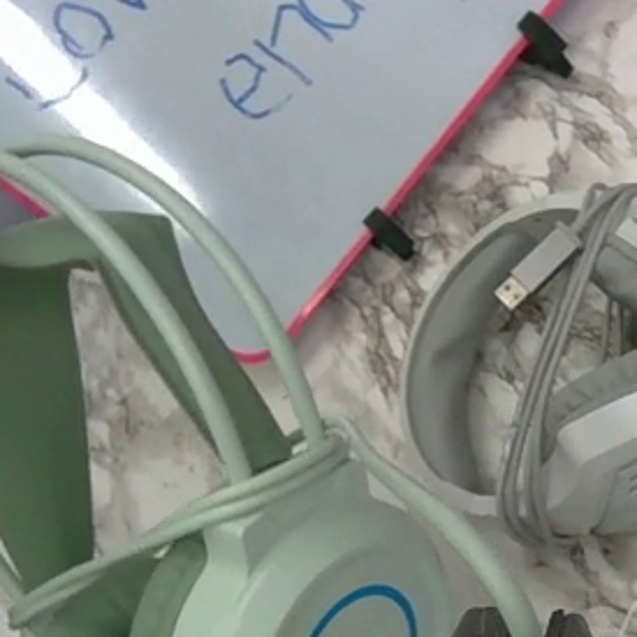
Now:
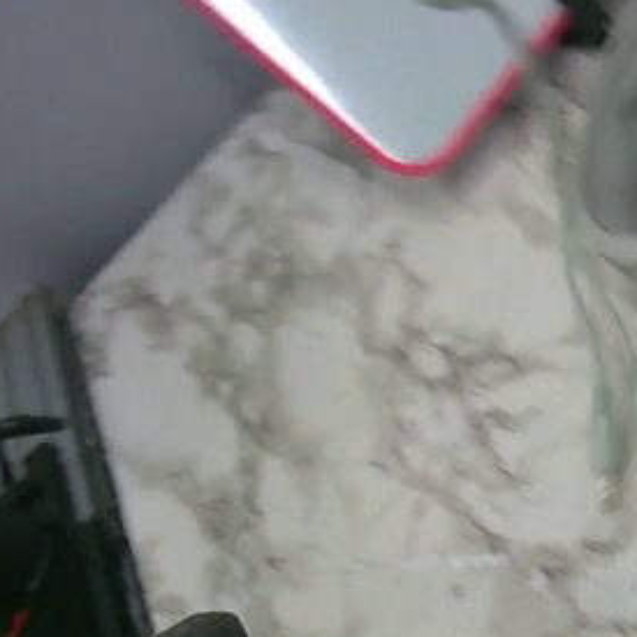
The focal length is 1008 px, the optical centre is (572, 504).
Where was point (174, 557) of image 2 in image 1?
out of view
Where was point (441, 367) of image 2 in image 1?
hidden
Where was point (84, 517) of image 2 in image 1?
out of view
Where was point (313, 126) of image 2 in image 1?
hidden
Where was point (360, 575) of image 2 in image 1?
out of view
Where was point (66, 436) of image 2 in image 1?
out of view
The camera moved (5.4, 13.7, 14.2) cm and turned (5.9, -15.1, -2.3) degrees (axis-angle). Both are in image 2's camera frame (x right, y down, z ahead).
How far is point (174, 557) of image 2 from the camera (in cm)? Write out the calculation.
Same point in image 1: out of view, so can't triangulate
Estimated depth ≈ 51.4 cm
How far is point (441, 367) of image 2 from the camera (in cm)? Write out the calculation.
Same point in image 1: hidden, so can't triangulate
Estimated depth ≈ 46.3 cm
